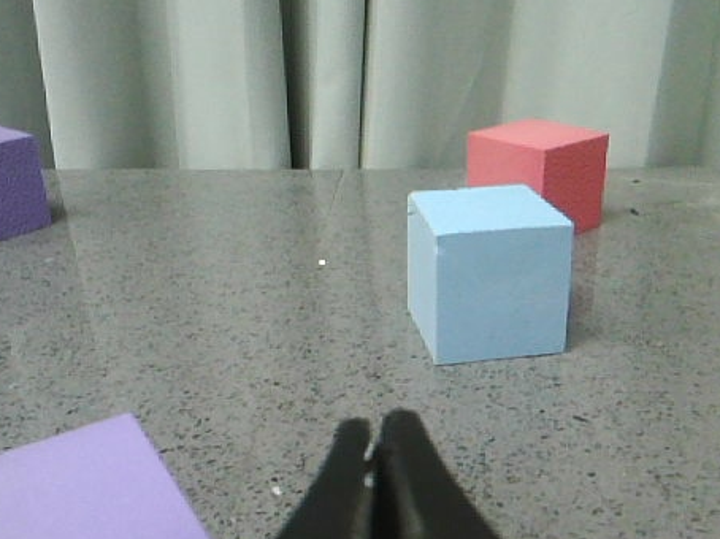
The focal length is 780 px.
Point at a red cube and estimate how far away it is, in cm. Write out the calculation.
Pixel: (540, 168)
Edge pixels: (467, 158), (604, 184)
Size in the image = √((604 - 467)² + (184 - 158)²) = 139 px
True size ≈ 8.6 cm
Depth = focal length × true size / size in the image = 780 × 8.6 / 139 = 48.3 cm
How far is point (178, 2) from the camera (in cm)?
61.2
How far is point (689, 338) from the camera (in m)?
0.36
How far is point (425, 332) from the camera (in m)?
0.35
